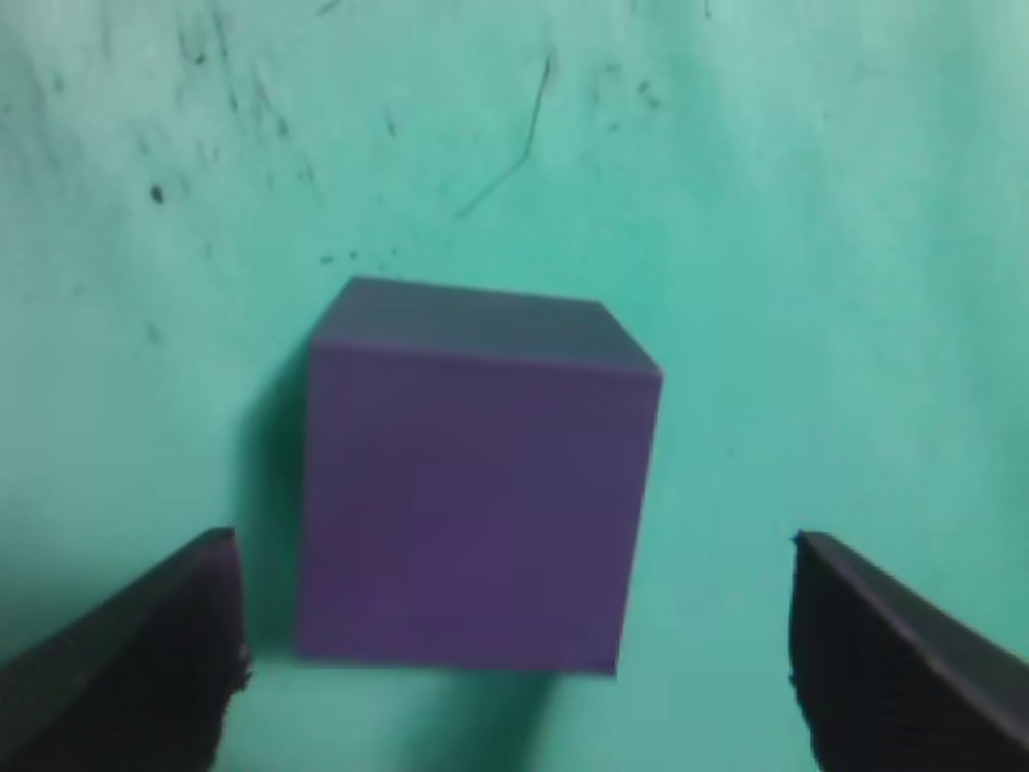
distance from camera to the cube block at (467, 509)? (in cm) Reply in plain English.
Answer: The depth is 12.5 cm.
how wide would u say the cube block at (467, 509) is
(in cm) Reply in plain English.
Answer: Just about 5.4 cm.
